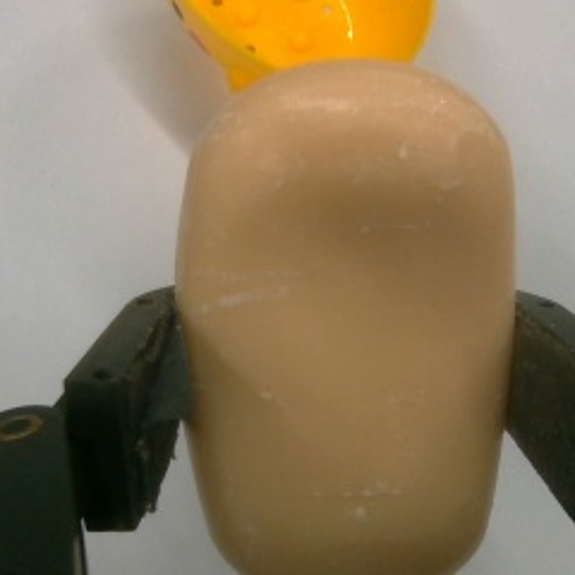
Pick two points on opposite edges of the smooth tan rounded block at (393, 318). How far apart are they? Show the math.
Real size ≈ 5.3 cm
Edge pixels: (183, 318), (511, 318)
Size in pixels = 511 − 183 = 328 px
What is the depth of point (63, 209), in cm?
18.5
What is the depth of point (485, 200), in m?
0.076
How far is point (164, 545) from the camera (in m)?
0.156
